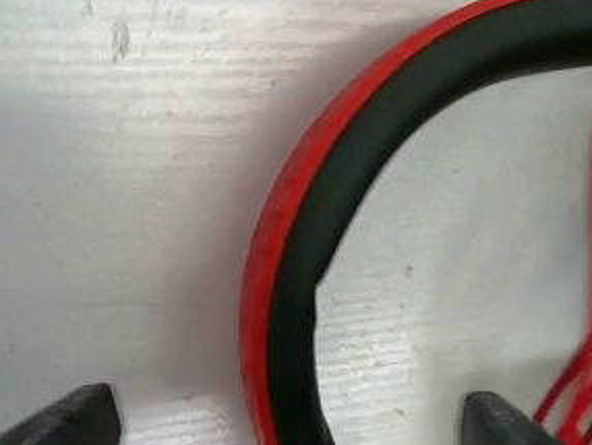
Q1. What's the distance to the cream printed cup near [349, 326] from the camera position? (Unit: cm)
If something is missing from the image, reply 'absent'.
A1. absent

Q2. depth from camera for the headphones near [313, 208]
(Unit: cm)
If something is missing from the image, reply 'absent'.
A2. 17.6cm

